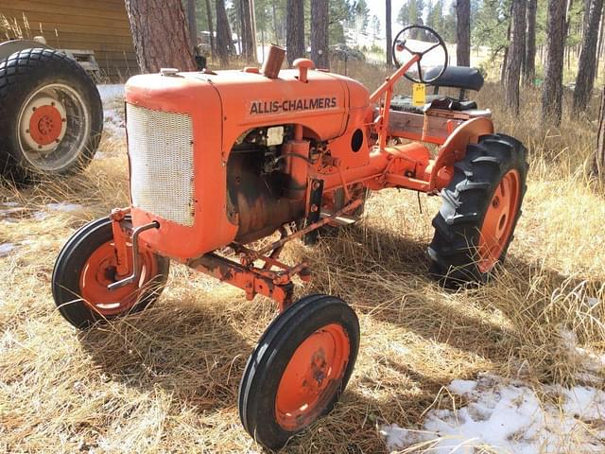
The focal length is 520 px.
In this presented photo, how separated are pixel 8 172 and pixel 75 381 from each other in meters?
2.71

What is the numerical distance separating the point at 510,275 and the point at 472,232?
0.43 metres

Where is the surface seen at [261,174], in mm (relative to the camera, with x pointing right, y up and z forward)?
(-187, 239, 2365)

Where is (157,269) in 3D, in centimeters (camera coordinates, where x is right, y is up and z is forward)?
(-77, -22, 276)

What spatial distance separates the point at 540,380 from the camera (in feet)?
7.93

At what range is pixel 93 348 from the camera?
2557 mm

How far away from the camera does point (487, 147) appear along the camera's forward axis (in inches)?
125

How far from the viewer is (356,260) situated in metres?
3.51

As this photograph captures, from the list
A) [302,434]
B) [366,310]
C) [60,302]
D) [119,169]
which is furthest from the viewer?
[119,169]

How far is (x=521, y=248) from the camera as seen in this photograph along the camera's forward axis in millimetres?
3785

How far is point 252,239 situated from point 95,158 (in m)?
3.73

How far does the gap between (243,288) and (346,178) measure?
1.02 m

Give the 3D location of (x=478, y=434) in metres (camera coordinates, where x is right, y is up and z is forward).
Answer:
(0.71, -0.83, 2.08)

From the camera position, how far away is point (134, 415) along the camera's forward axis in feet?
7.10

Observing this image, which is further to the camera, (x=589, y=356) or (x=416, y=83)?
(x=416, y=83)

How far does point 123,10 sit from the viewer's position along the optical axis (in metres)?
10.9

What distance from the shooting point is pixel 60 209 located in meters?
4.19

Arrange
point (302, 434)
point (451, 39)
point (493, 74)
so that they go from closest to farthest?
point (302, 434)
point (493, 74)
point (451, 39)

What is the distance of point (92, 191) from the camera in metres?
4.52

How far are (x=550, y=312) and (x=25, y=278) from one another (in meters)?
3.05

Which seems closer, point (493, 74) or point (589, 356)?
point (589, 356)

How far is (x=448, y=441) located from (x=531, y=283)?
4.83 feet

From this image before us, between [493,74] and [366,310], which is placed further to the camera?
[493,74]
